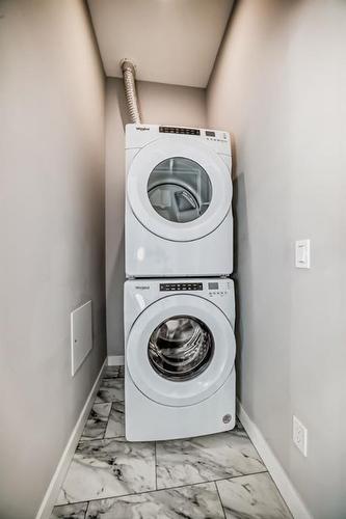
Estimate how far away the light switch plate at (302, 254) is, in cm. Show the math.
Edge pixels: (302, 239), (302, 268)
True size ~ 10.2 cm
Apparent size = 268 - 239 = 29 px
Focal length ~ 220 px
Depth = focal length * true size / apparent size = 220 * 10.2 / 29 = 77.4 cm
